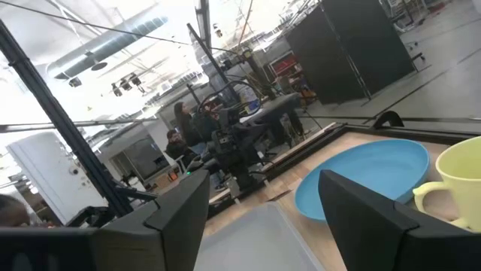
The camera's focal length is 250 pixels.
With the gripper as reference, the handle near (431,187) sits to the right.
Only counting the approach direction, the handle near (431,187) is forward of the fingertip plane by 134 mm.
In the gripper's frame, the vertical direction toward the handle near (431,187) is down.
